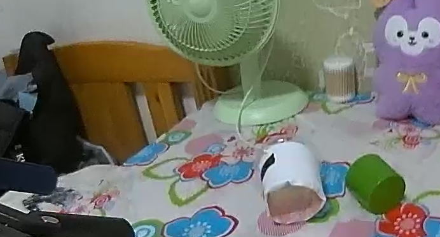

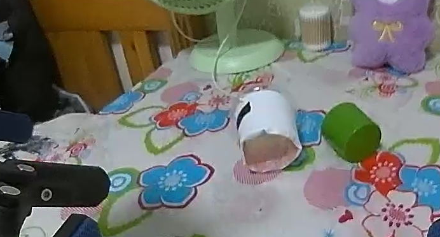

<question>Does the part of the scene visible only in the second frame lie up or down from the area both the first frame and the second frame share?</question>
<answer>Down</answer>
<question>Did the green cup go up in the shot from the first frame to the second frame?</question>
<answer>Yes</answer>
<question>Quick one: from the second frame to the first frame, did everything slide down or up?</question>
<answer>Down</answer>
